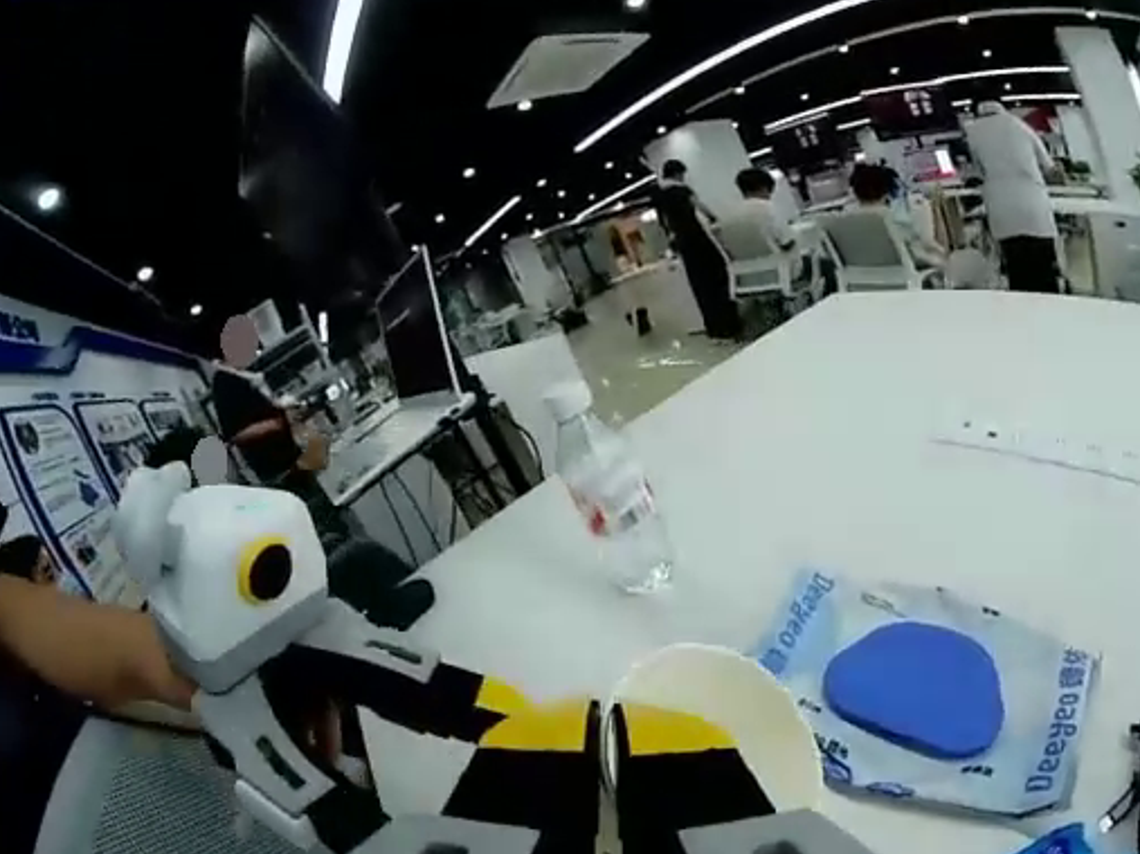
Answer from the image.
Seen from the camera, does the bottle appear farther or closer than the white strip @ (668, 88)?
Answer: closer
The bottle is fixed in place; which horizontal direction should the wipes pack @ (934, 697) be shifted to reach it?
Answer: left
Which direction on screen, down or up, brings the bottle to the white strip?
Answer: up
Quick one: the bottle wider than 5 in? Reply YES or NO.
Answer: NO
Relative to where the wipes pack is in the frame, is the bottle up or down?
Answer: up
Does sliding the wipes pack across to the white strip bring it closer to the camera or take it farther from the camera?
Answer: farther
